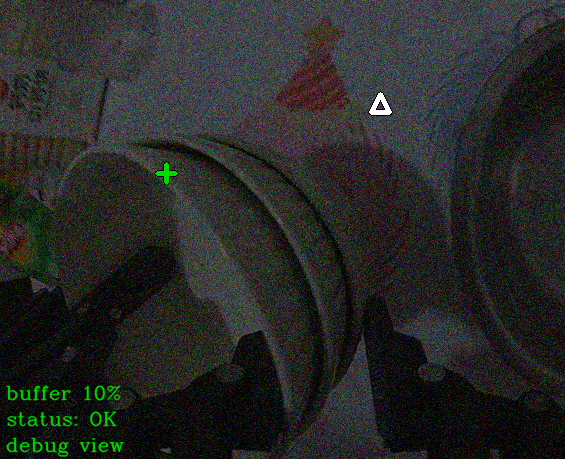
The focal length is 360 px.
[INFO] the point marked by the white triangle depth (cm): 20.3
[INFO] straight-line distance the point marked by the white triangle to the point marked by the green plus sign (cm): 16.4
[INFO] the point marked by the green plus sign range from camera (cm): 8.1
